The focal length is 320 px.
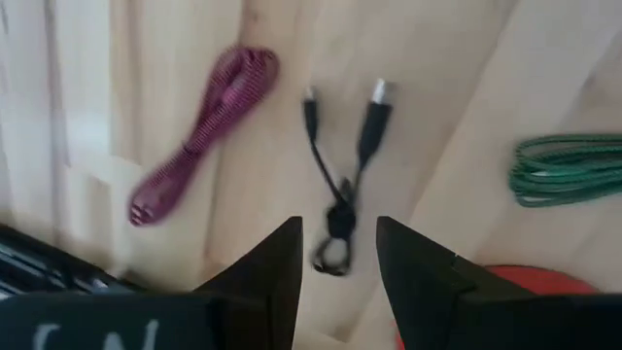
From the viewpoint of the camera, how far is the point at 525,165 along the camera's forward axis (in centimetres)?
16.8

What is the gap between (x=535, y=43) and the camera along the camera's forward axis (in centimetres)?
15.5

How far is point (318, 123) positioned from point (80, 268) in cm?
27.8

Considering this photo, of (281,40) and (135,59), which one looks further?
(135,59)

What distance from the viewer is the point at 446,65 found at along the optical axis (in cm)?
16.8

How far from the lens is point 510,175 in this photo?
0.567 ft

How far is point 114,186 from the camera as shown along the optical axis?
260 mm

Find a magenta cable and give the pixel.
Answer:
(199, 131)

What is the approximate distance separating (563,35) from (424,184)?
3.94 inches

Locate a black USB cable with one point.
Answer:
[341,220]

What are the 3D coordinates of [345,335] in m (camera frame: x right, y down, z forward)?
(0.026, 0.131, 0.259)

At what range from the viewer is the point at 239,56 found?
0.189 meters

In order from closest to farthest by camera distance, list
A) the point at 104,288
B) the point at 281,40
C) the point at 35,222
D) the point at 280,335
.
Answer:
the point at 280,335 → the point at 281,40 → the point at 104,288 → the point at 35,222

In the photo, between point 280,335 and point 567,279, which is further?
point 567,279

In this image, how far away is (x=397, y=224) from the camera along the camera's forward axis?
10.0 centimetres

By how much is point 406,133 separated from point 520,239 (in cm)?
9.8

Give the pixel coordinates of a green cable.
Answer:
[569, 170]

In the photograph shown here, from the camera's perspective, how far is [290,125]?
20.3 centimetres

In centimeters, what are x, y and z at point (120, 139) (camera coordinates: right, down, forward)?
(-14.8, -2.9, 24.0)
